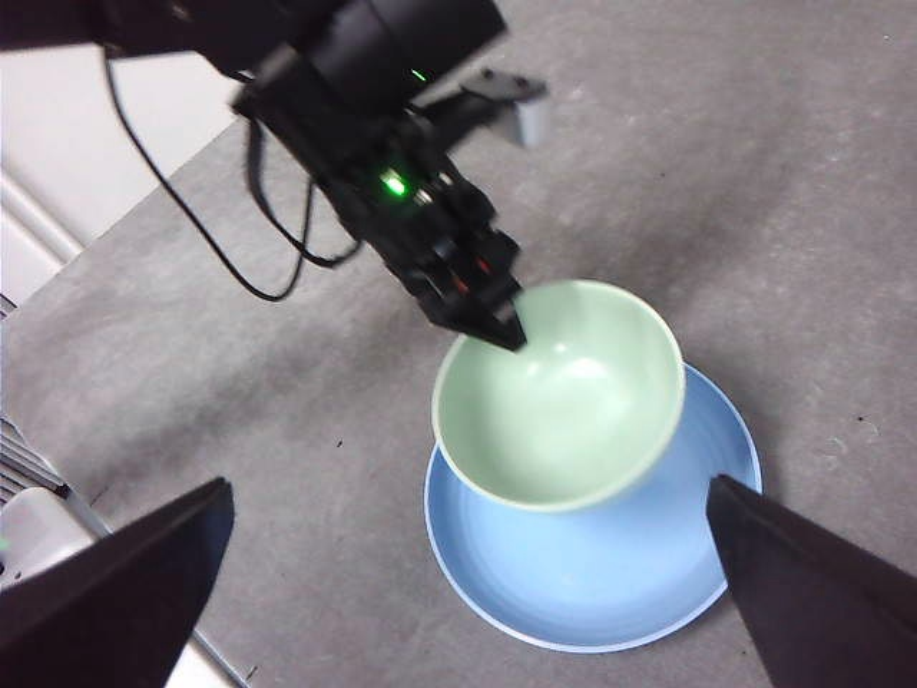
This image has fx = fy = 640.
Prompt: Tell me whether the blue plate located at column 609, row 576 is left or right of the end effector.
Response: Right

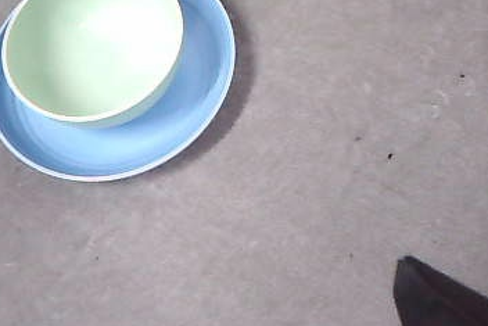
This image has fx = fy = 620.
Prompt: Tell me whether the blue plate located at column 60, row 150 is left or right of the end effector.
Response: Left

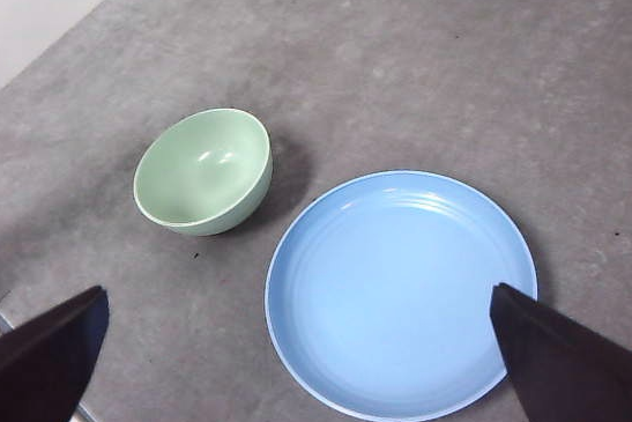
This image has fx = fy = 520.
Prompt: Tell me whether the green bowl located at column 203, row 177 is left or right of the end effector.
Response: Left

